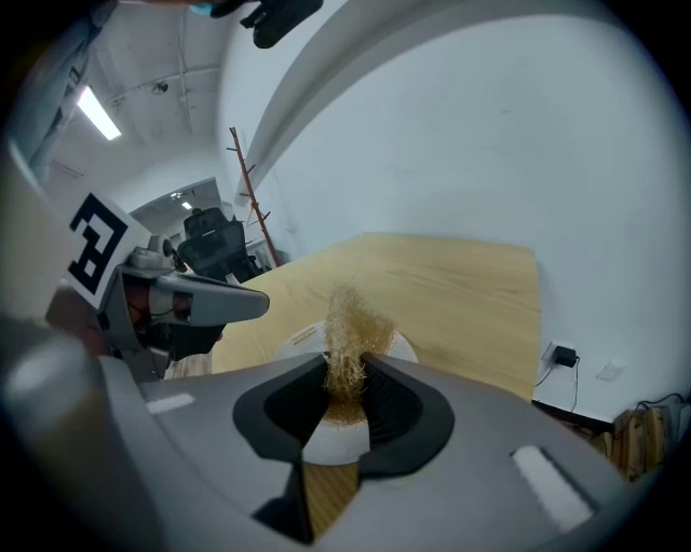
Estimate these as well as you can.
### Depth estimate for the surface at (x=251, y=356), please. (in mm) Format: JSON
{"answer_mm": 191}

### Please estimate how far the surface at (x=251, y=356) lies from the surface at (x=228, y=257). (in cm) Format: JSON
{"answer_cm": 124.3}

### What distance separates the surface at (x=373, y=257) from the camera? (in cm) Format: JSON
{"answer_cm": 40.4}

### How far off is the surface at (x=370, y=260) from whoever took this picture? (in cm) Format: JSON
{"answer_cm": 38.8}

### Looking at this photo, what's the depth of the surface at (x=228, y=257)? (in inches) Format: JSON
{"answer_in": 43.7}

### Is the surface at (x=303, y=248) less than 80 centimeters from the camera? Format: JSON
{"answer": false}

